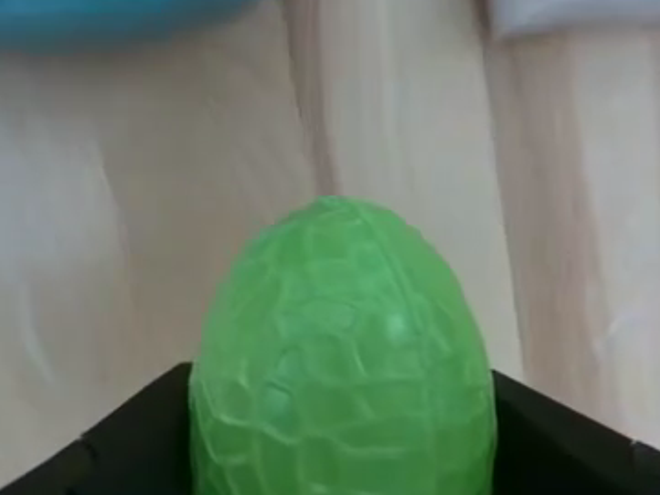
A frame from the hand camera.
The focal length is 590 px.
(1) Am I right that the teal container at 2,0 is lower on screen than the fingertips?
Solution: No.
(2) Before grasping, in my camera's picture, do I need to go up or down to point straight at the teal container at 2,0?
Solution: Direction: up.
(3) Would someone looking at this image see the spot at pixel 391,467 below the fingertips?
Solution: Yes.
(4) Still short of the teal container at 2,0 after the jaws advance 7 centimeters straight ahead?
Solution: no
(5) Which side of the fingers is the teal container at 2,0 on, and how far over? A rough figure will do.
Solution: Looks like 7 centimeters left.
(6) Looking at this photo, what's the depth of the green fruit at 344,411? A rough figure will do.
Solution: I'd estimate 8 centimeters.
